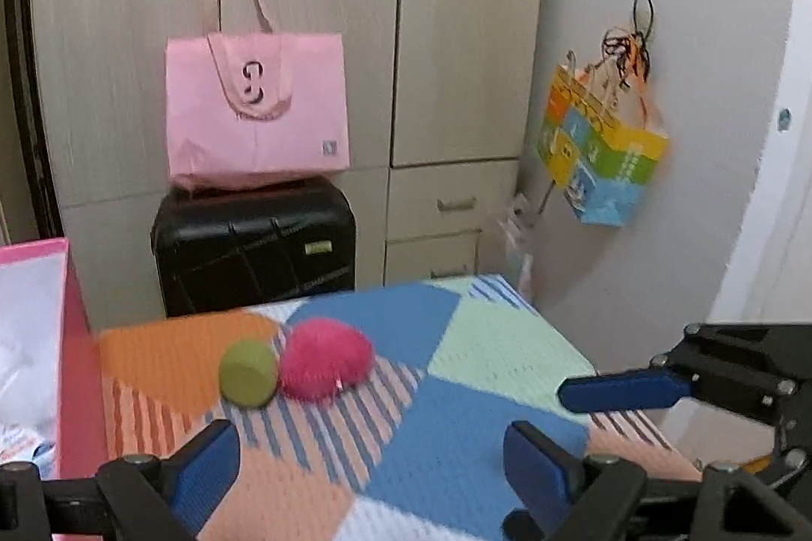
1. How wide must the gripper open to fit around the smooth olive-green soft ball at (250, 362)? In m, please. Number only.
0.038
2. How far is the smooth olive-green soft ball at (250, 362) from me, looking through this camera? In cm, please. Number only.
34.5
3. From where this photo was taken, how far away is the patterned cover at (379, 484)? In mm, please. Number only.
313
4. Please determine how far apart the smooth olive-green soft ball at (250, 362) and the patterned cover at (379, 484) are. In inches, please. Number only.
4.3
